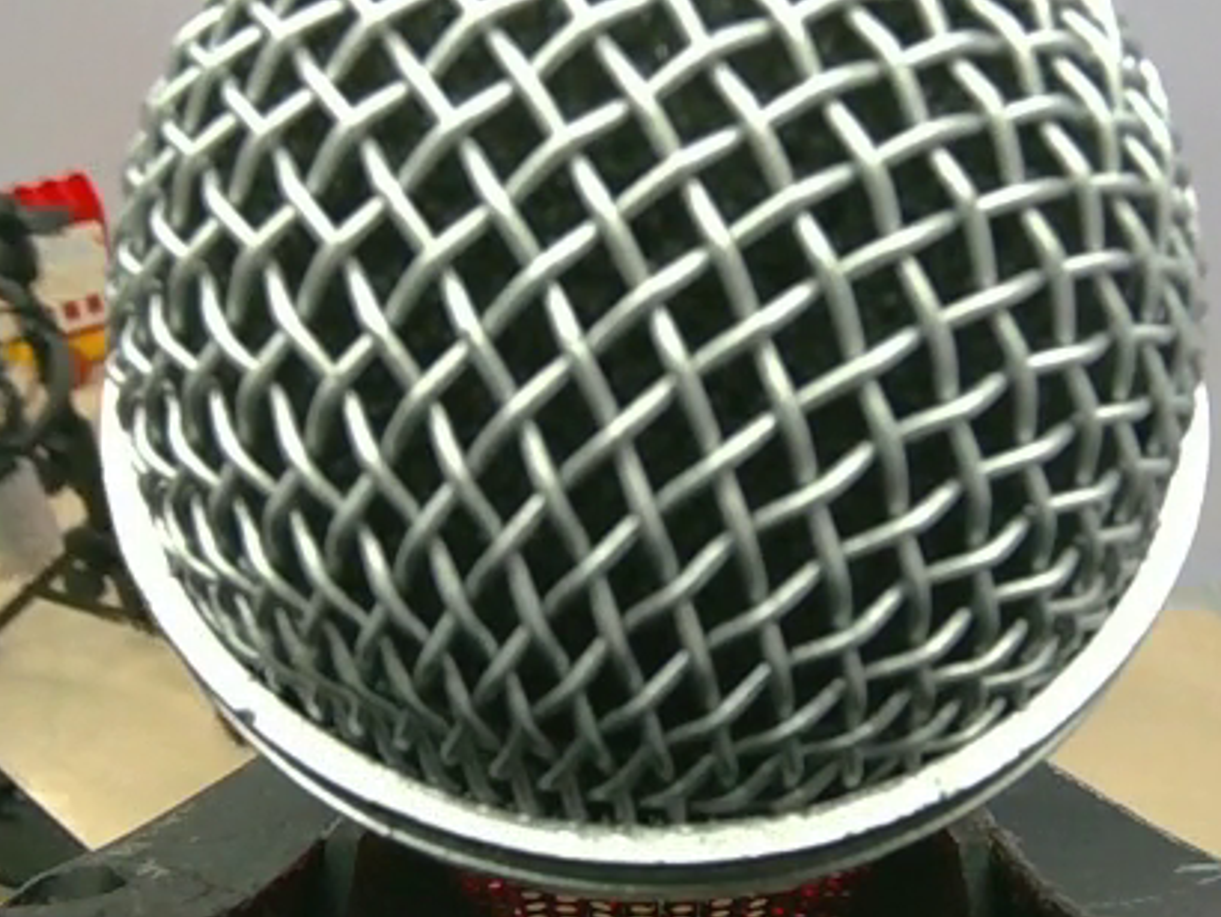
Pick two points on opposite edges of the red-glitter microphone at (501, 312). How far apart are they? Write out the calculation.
Actual span ~ 5.9 cm
Edges: (168, 70), (1069, 725)
Span in the image = sqrt((1069 - 168)**2 + (725 - 70)**2) = 1114 px
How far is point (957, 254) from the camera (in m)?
0.06
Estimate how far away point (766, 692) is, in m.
0.06
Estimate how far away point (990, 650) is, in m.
0.07
